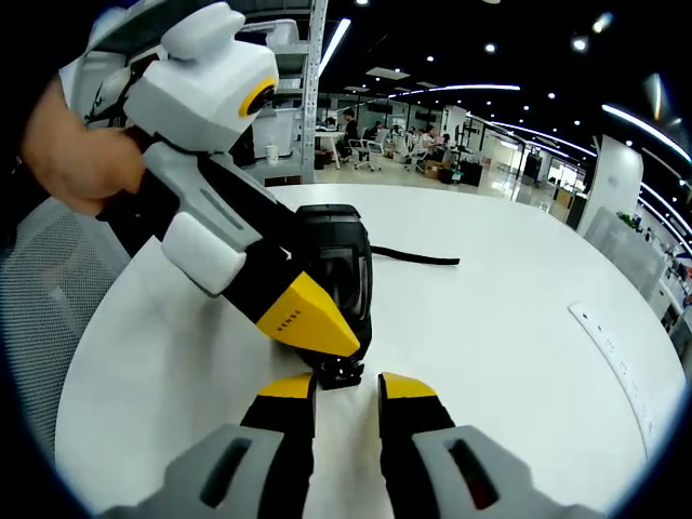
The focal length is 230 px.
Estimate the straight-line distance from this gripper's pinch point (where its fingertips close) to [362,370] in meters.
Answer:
0.007

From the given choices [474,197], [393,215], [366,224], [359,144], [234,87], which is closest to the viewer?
[234,87]

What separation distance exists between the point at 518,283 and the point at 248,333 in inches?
11.87

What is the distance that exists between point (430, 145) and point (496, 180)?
1.792 metres

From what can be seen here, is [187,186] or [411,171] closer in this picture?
[187,186]

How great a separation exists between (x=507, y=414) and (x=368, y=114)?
6.287 m

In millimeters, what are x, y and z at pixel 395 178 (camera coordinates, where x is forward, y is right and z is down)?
(3761, 789, -1561)

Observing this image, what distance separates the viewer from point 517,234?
1.227ft

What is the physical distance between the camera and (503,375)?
5.23 inches

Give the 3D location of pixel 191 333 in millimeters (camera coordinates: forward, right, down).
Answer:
(146, -127, 53)

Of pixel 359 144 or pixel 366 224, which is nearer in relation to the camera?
pixel 366 224

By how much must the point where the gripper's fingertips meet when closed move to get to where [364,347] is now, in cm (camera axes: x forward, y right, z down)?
(0.4, 0.5, -1.5)

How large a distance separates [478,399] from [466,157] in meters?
5.207

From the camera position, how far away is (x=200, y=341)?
0.142m

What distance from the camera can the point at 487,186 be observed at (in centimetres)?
395.2

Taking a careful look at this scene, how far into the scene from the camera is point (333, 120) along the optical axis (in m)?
4.469

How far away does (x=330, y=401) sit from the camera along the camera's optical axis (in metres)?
0.121

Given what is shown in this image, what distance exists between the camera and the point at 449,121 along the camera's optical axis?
4.591 metres

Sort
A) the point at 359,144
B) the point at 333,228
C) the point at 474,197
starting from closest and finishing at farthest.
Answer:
the point at 333,228
the point at 474,197
the point at 359,144

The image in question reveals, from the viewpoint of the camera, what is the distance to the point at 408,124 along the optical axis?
16.343ft

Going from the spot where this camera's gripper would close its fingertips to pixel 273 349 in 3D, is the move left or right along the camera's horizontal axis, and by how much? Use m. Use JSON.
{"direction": "left", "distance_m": 0.058}

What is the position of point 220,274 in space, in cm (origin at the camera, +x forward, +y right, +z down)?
(7.5, -4.8, 0.2)

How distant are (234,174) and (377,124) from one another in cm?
600.8

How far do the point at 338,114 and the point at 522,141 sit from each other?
5.067 m

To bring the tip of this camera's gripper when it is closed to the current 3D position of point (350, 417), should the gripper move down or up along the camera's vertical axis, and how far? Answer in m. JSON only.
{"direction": "down", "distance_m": 0.026}

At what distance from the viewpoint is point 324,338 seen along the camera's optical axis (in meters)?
0.098
